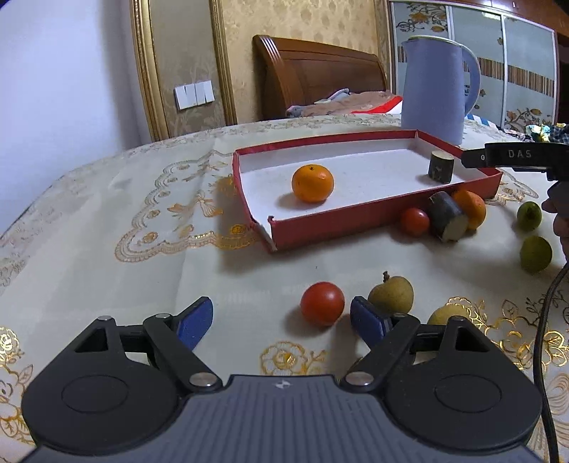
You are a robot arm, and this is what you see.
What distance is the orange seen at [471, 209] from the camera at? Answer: I'd estimate 20.4 cm.
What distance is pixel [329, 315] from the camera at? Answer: I'd estimate 14.6 cm.
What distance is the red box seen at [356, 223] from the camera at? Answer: I'd estimate 21.5 cm.
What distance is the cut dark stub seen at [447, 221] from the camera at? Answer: I'd estimate 19.3 cm.
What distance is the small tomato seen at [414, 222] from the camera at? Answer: I'd estimate 21.0 cm.
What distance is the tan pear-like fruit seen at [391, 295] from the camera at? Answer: I'd estimate 14.3 cm.
